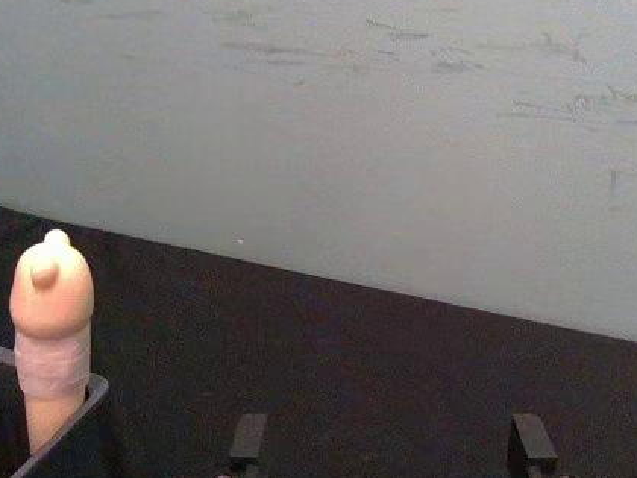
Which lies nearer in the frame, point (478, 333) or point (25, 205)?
point (478, 333)

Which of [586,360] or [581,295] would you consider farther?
[581,295]

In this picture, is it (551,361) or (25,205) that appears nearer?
(551,361)

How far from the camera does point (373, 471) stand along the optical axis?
30.0cm

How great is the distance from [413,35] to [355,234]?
147 mm

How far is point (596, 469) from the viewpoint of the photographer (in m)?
0.302

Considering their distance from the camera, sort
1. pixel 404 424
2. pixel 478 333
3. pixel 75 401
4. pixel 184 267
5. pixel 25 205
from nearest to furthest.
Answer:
1. pixel 75 401
2. pixel 404 424
3. pixel 478 333
4. pixel 184 267
5. pixel 25 205

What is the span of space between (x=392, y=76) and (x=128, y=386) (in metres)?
0.246

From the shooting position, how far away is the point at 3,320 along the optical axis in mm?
385

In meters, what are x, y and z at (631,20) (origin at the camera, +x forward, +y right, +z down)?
(0.322, 0.176, -0.123)

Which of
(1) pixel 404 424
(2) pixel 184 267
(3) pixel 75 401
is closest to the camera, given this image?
(3) pixel 75 401

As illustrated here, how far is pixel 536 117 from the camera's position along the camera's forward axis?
363mm

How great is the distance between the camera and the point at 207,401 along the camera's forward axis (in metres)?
0.336

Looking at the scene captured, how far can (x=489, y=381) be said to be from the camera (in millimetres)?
354

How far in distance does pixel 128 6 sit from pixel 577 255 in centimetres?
35.2

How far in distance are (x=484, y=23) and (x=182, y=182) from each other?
251 mm

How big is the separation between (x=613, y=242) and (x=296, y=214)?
22.3cm

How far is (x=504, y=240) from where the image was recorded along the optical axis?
40.6 cm

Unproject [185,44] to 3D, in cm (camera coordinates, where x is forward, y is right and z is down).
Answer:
(42.0, -9.1, -13.4)

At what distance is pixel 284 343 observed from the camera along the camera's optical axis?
37.9 centimetres

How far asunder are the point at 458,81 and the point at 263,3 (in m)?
0.136

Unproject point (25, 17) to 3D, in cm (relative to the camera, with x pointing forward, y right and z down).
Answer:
(45.2, -21.4, -16.2)

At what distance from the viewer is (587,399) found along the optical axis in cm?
34.3
